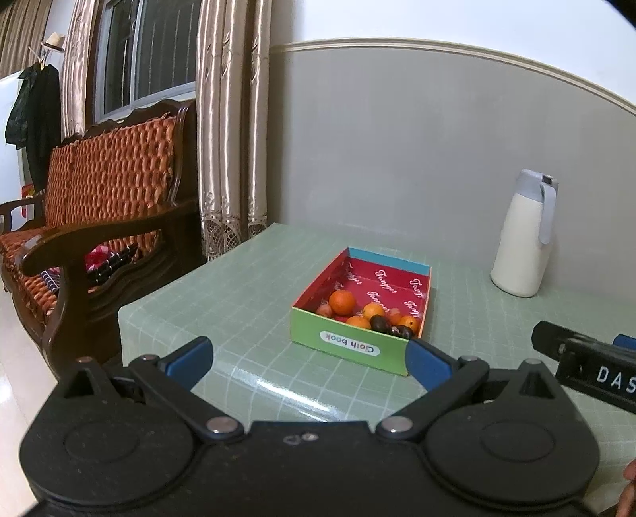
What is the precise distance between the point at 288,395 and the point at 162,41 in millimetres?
1488

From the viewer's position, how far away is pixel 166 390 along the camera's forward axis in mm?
70

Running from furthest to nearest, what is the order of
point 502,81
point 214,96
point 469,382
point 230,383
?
point 214,96, point 502,81, point 230,383, point 469,382

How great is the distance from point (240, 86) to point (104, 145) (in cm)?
78.6

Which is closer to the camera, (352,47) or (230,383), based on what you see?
(230,383)

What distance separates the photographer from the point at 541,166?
0.521 meters

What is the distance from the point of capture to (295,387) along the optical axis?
323mm

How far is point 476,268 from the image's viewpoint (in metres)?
0.653

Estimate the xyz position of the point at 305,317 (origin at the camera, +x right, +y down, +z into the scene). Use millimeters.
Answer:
(-9, 60, 365)

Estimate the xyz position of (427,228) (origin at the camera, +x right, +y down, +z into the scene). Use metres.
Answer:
(0.293, -0.102, 0.716)

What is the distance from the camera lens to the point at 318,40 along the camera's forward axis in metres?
0.633

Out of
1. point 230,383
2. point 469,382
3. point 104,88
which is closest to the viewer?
point 469,382

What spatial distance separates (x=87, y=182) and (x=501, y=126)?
159.2 cm

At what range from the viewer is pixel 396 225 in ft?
2.457

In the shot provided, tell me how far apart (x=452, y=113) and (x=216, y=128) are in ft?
1.984

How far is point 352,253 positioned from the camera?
0.562 m

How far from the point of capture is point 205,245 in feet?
2.823

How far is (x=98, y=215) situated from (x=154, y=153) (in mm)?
454

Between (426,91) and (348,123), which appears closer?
(426,91)

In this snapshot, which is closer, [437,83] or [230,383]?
[230,383]

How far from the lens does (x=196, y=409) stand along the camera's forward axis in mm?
64

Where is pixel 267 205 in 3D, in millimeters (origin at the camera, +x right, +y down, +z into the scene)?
(-140, -196, 898)

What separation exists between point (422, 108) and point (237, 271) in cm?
57.2
